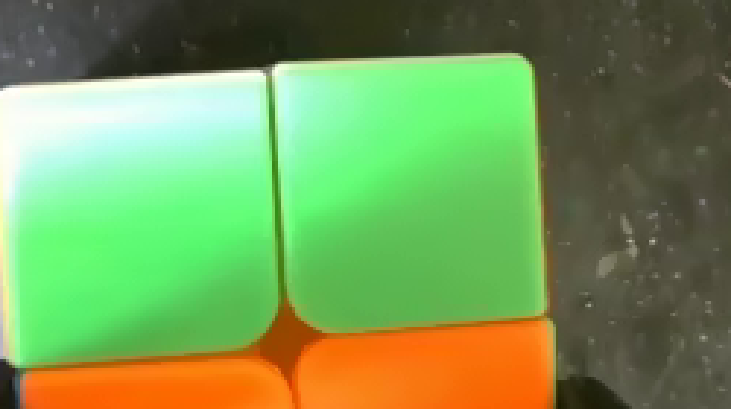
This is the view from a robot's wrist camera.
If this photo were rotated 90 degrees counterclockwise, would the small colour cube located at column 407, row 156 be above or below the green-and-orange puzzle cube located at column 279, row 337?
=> Above
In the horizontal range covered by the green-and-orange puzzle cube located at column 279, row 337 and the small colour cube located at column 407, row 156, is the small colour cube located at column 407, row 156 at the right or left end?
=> Right
